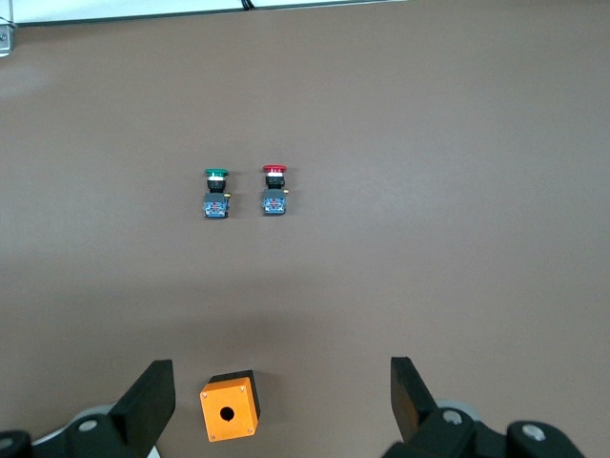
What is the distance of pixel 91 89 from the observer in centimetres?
62.0

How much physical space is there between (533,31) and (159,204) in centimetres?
67.6

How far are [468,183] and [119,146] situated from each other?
23.10 inches

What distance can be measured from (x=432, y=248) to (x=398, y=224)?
6.8 cm

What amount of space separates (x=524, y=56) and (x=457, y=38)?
0.373 feet

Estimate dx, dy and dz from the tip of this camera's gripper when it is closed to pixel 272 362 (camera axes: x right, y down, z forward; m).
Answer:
(-0.049, 0.163, 0.459)

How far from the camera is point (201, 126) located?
2.019 feet

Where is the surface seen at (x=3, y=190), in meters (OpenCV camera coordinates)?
(-0.523, -0.069, 0.629)

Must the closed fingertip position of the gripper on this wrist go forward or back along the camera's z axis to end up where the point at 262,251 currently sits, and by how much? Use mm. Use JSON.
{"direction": "forward", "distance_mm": 454}

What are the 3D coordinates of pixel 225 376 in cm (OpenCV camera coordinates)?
(-13.7, 24.5, 61.7)

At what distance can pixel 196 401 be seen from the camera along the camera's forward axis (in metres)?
0.628

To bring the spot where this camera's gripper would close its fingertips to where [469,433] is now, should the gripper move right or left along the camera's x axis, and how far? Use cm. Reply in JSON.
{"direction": "right", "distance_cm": 5.4}

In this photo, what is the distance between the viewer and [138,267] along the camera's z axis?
2.051 ft

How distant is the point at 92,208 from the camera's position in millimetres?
625

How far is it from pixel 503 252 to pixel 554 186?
13.5 centimetres

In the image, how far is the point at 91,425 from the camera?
10.3 cm

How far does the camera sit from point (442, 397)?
61.5 centimetres

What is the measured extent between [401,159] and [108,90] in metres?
0.507

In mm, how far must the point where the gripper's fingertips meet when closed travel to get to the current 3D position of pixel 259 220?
464

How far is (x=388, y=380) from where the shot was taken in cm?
61.7

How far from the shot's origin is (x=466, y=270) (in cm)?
60.8

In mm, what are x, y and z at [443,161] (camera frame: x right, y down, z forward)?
(224, -113, 604)
